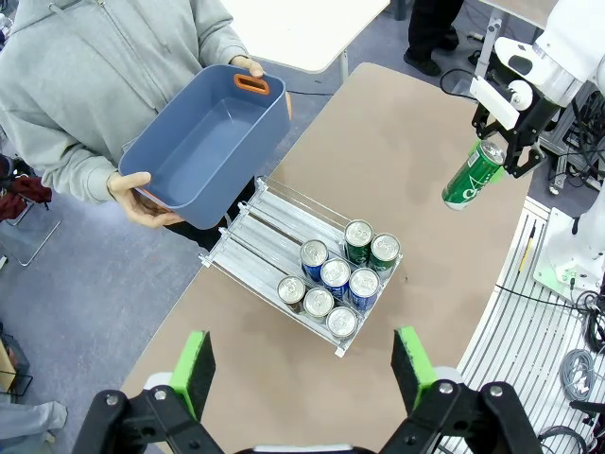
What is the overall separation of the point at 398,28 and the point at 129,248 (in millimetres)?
2559

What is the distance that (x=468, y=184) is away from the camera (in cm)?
50.7

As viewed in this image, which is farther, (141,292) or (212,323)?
(141,292)

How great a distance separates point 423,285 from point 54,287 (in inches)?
87.77

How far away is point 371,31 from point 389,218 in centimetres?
227.2

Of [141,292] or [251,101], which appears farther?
[141,292]

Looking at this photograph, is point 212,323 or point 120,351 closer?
point 212,323

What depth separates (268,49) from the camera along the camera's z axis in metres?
1.068

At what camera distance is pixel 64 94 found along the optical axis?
44.8cm

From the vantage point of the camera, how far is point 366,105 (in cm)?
89.6

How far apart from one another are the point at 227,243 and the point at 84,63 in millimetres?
498

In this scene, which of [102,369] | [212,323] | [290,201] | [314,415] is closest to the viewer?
[314,415]

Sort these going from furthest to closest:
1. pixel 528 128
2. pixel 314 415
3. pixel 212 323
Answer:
pixel 212 323 > pixel 314 415 > pixel 528 128

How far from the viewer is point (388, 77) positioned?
0.935 m

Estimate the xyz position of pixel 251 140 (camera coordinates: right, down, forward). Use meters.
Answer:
(-0.085, -0.144, 0.532)

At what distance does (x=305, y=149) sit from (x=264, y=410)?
62.5 centimetres

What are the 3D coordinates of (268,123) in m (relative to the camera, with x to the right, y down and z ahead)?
(-0.059, -0.177, 0.547)

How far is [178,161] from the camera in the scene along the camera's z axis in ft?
2.036

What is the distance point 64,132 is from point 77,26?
8.25 inches

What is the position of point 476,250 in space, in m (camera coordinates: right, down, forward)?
(0.389, 0.046, 0.699)

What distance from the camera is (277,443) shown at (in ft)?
1.951

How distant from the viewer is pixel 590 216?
1.958ft

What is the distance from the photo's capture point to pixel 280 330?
0.689 meters
